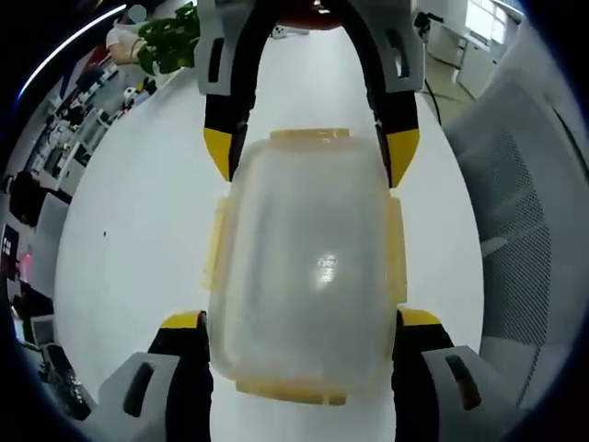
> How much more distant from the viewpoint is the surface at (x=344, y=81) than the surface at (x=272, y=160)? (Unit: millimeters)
102
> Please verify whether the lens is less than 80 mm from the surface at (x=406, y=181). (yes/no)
No.
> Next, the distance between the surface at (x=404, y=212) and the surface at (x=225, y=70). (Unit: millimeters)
193
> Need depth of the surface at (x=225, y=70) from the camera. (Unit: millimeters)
80
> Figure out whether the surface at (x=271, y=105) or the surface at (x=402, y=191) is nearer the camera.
surface at (x=402, y=191)
